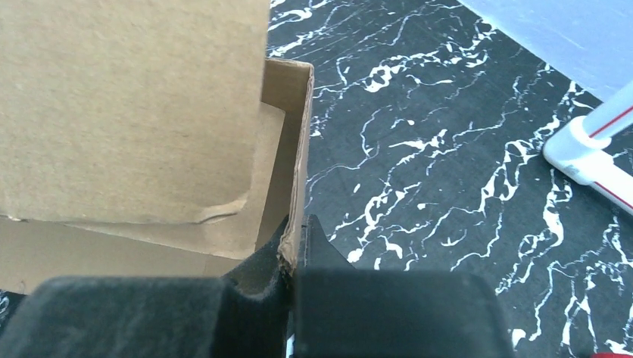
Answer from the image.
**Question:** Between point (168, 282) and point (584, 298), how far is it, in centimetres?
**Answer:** Best guess: 34.3cm.

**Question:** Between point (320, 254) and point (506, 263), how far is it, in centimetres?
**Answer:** Best guess: 24.6cm.

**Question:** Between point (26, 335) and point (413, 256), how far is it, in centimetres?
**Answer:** Best guess: 26.9cm.

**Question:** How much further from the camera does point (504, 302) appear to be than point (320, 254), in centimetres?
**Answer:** Approximately 16.6cm.

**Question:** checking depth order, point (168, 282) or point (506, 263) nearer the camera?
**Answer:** Point (168, 282), it seems.

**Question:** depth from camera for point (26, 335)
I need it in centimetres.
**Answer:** Maybe 2.9cm.

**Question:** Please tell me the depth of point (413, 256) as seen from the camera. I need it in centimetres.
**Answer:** About 27.2cm from the camera.

